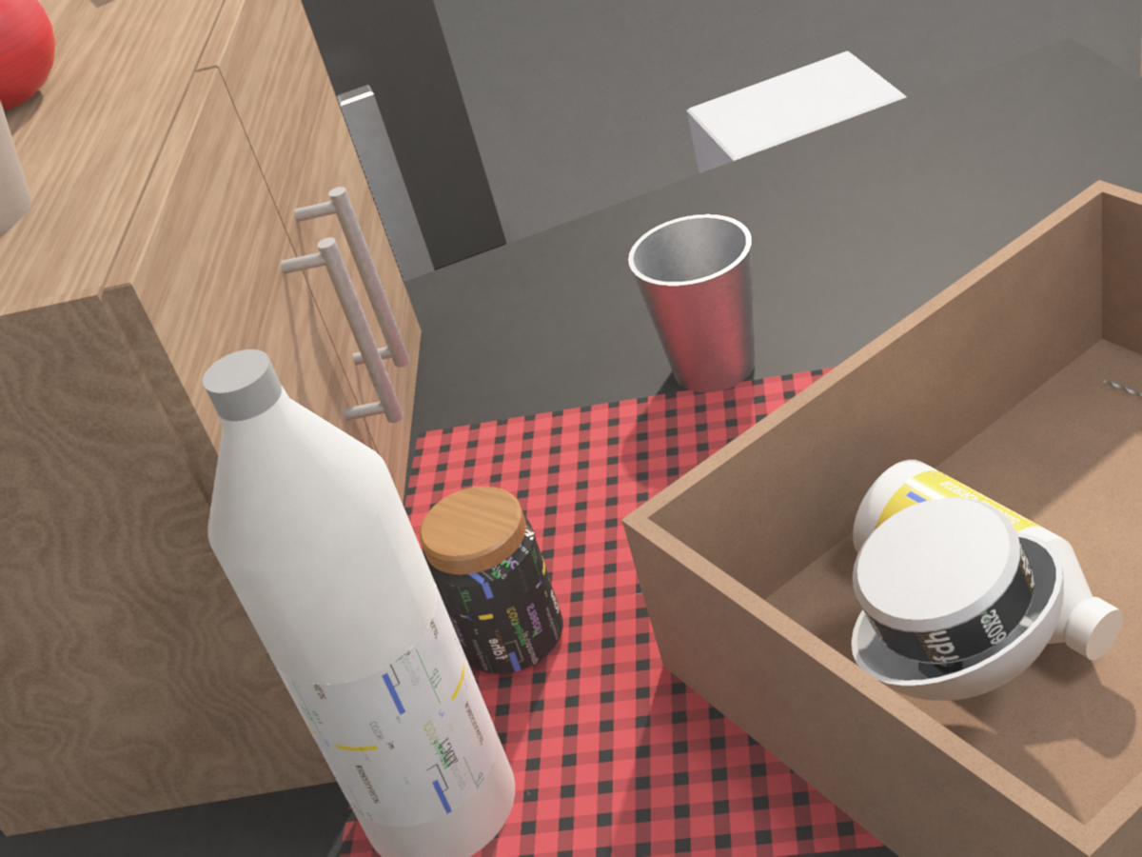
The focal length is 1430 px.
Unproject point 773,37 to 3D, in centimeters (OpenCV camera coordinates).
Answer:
(47.3, -91.4, 335.2)

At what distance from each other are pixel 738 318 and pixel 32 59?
479 millimetres

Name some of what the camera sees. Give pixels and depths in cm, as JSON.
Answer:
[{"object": "cup", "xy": [700, 308], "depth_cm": 97.8}, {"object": "jar", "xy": [491, 579], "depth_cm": 81.6}]

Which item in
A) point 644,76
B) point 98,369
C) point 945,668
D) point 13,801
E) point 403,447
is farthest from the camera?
point 644,76

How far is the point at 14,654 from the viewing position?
2.510 feet

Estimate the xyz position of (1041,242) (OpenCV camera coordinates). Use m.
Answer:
(0.292, -0.115, 0.889)

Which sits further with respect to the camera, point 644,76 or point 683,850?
point 644,76

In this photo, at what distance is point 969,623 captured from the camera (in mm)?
686

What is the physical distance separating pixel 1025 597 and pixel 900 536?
0.225 feet

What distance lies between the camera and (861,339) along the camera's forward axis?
1.04 meters

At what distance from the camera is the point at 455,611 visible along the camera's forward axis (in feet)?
2.75

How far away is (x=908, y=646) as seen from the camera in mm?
707

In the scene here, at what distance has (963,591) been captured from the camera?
2.269 feet

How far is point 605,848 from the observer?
0.76 m

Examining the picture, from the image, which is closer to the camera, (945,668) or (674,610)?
(945,668)

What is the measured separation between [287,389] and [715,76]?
2624mm

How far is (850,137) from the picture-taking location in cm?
126.8

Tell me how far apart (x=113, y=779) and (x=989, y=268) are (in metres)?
0.60
